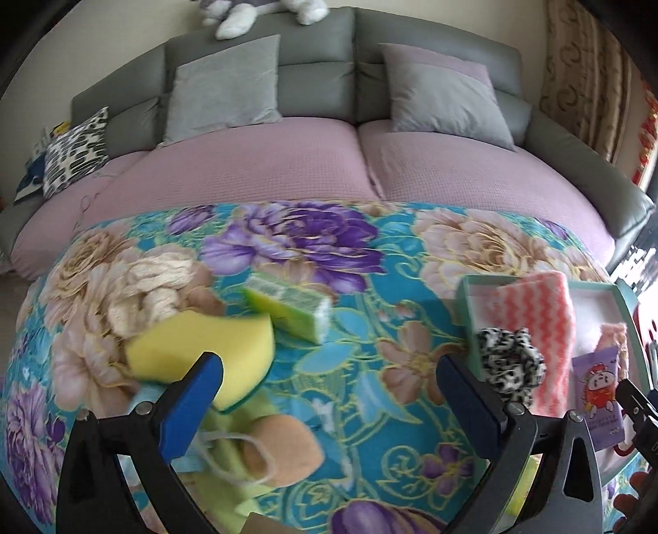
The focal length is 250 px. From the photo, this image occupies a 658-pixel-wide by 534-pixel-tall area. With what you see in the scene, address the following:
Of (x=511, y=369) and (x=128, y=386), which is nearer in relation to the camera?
(x=511, y=369)

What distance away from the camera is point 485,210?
1.176 feet

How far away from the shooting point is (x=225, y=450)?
12.1 centimetres

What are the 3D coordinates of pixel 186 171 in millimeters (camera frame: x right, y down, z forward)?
(-291, -229, 425)

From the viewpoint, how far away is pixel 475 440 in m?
0.065

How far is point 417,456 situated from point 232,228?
0.999 ft

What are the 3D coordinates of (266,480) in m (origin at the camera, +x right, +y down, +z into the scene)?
(-0.035, 0.114, 0.110)

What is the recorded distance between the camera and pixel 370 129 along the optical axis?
2.180 feet

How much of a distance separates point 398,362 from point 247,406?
118 millimetres

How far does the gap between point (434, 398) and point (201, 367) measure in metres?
0.162

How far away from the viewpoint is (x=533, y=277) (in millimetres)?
176

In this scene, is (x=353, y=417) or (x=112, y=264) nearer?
(x=353, y=417)

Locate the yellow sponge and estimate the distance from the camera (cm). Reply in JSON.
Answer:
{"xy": [214, 335], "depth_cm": 15.8}

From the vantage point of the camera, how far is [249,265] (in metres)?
0.254

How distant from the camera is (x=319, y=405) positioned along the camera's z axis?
16.7 cm

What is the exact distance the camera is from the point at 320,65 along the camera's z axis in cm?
63.0

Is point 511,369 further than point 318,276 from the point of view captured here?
No

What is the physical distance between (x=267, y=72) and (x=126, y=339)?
799mm
